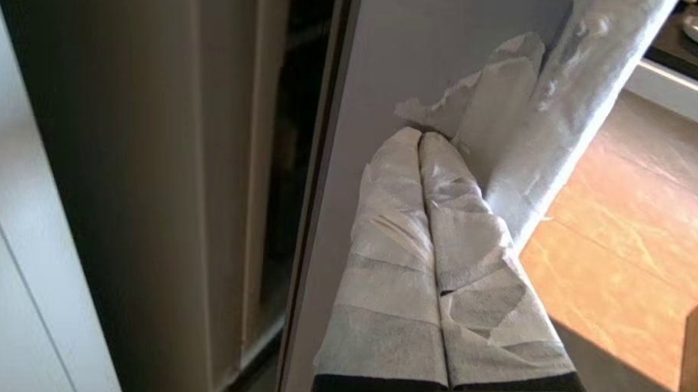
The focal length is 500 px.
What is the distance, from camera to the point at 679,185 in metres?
1.771

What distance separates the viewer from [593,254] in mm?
1503

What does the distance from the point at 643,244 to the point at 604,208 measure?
0.165m

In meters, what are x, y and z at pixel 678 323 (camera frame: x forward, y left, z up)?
(1.346, -0.898, -0.350)

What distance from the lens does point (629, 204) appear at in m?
1.671

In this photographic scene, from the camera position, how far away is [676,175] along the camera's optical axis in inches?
71.15

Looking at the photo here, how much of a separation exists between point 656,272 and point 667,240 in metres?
0.165

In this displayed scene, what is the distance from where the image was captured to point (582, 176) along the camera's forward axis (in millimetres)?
1748

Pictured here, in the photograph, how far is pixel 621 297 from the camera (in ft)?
4.573

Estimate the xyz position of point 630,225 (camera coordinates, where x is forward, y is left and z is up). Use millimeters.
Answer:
(1599, -912, -96)

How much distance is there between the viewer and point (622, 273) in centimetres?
145.8

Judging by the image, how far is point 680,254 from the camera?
1.529 meters

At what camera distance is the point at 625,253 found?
4.969ft

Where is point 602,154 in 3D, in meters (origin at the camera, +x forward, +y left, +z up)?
(1.854, -0.955, 0.156)
